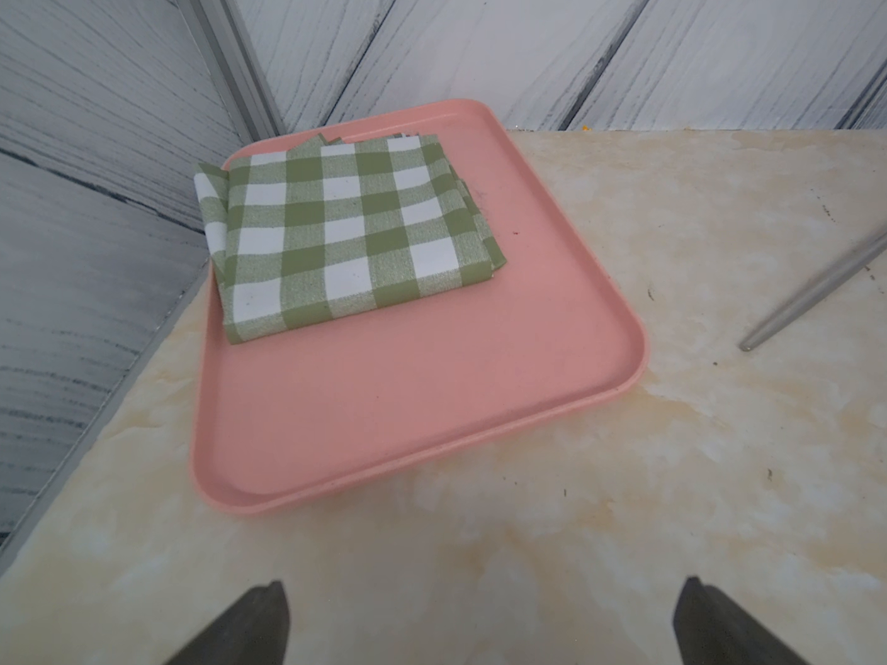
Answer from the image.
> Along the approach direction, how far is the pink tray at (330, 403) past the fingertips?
about 11.1 centimetres
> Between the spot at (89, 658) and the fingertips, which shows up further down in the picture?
the spot at (89, 658)
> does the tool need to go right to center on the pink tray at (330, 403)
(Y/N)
N
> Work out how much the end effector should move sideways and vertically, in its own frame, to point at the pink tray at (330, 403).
6.5 centimetres to the left / 2.6 centimetres down
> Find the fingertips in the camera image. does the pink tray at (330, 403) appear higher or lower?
higher
